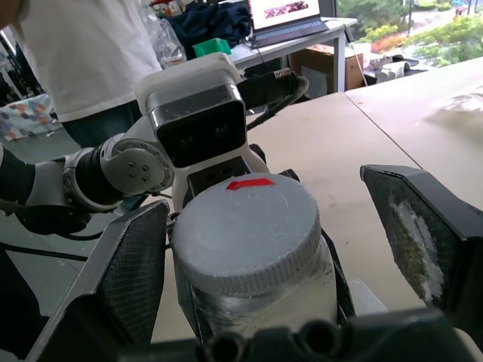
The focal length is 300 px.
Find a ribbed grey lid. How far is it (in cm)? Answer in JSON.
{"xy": [246, 227], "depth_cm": 8.6}
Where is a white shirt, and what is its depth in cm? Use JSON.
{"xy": [90, 53], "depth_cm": 94.5}
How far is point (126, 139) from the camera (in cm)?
24.0
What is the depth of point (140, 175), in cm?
25.5
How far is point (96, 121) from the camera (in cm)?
101.9
